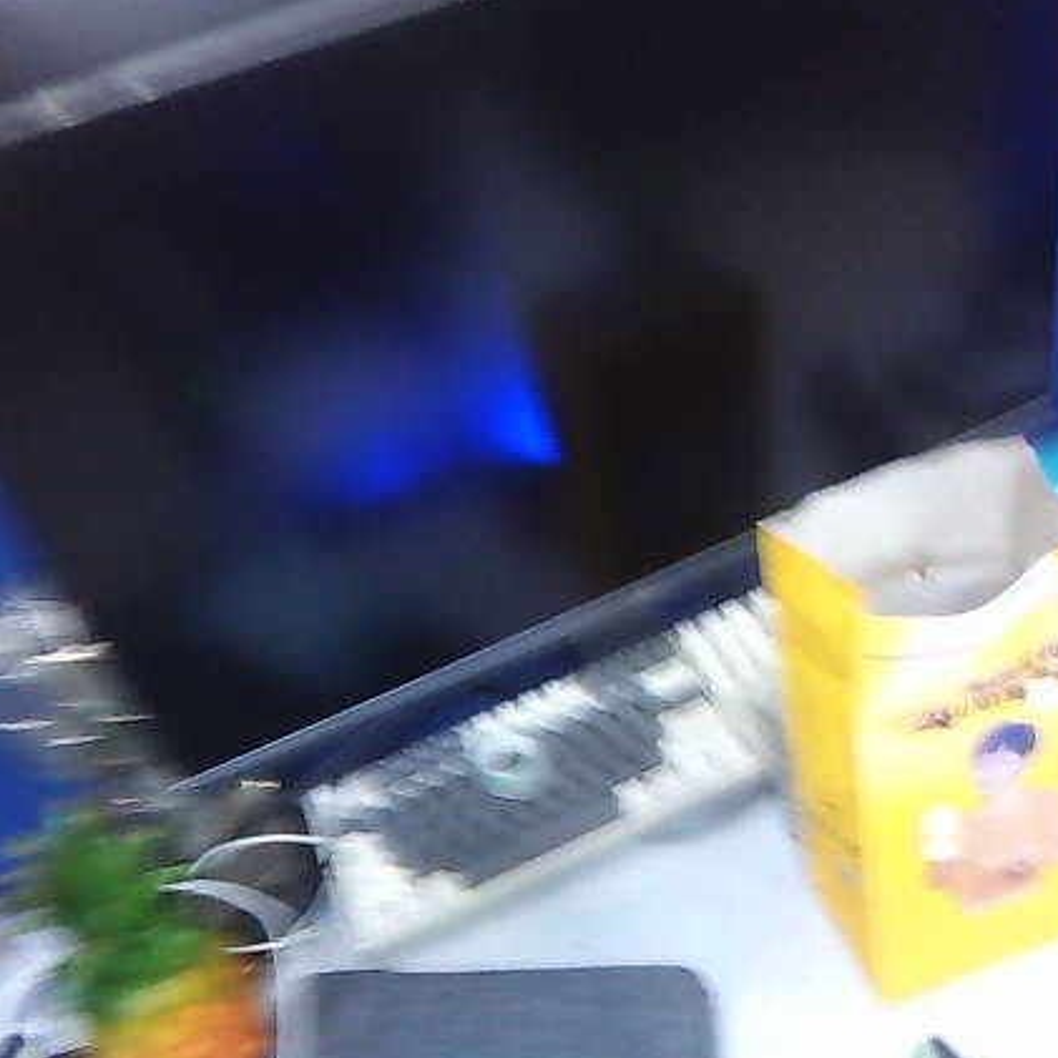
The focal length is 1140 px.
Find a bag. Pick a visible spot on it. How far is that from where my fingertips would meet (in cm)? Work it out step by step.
Where the fingertips would meet: at (470, 1053), depth ≈ 9.5 cm
Bag: at (998, 674), depth ≈ 53.4 cm
Forward = object depth − fingertip depth = 53.4 − 9.5 = 43.9 cm
Right of the fingertips ≈ 20.4 cm
Down from the fingertips ≈ -0.1 cm
Total distance = √(forward² + right² + down²) = √(43.9² + 20.4² + (-0.1)²) = 48.4 cm
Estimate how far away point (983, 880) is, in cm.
61.5
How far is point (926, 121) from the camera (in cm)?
62.3
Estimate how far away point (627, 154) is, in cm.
56.6
